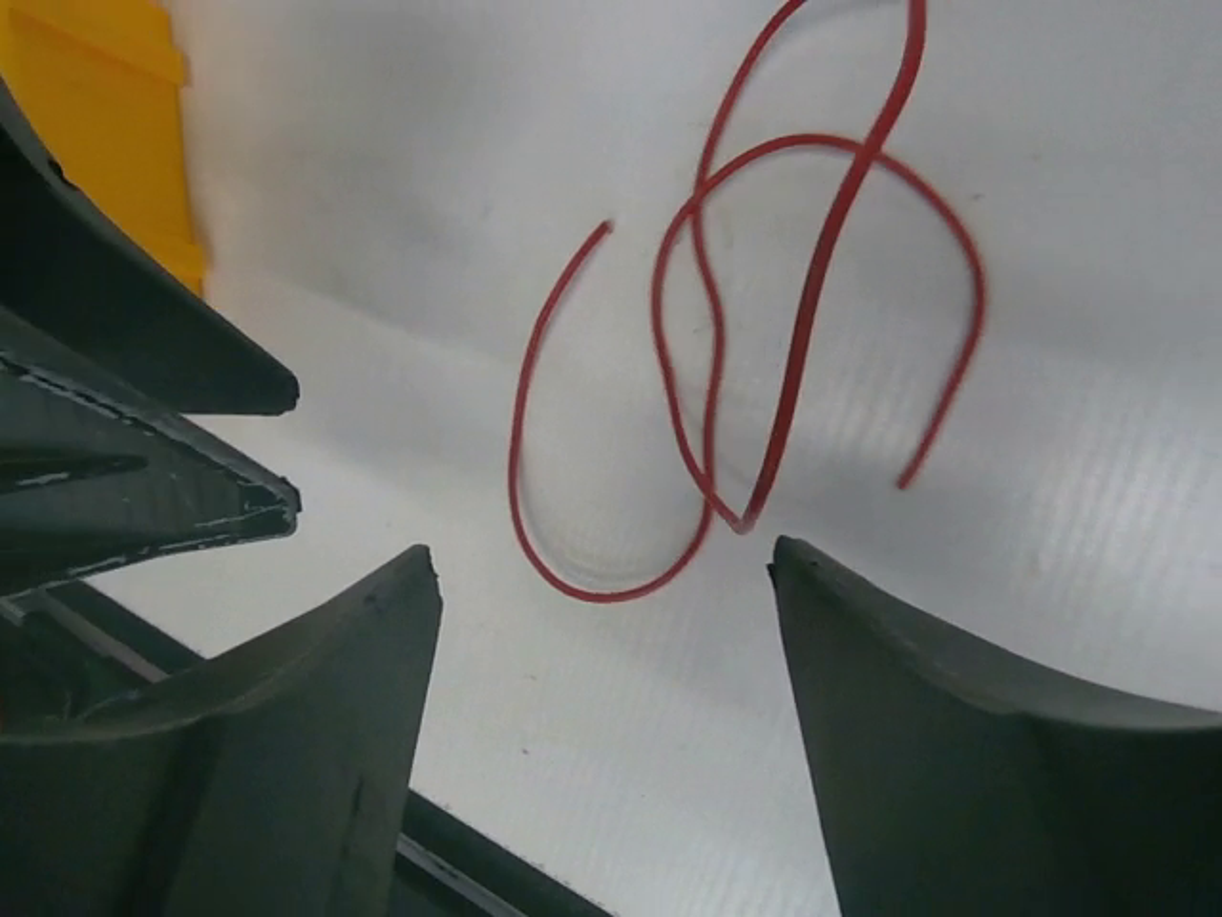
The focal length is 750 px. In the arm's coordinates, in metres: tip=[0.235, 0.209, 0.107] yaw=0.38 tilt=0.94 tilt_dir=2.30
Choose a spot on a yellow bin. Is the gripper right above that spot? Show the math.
Yellow bin: pixel (96, 67)
Where the gripper would land: (744, 511)
Offset right in the picture: about -0.258 m
Offset up in the picture: about 0.179 m
Picture right, in the arm's axes = (cos(yaw), sin(yaw)) = (cos(0.38), sin(0.38)) = (0.929, 0.371)
Picture up, in the arm's axes = (-sin(yaw), cos(yaw)) = (-0.371, 0.929)
Move = offset right * picture right + offset up * picture up = -0.258 * (0.929, 0.371) + 0.179 * (-0.371, 0.929) = (-0.306, 0.071) m
New position = tip + move = (0.235, 0.209) + (-0.306, 0.071) = (-0.071, 0.280) m
Distance to move = sqrt((-0.306)^2 + 0.071^2) = 0.314 m
Lined up (within 0.02 m)? 0.314 >= 0.02, so no
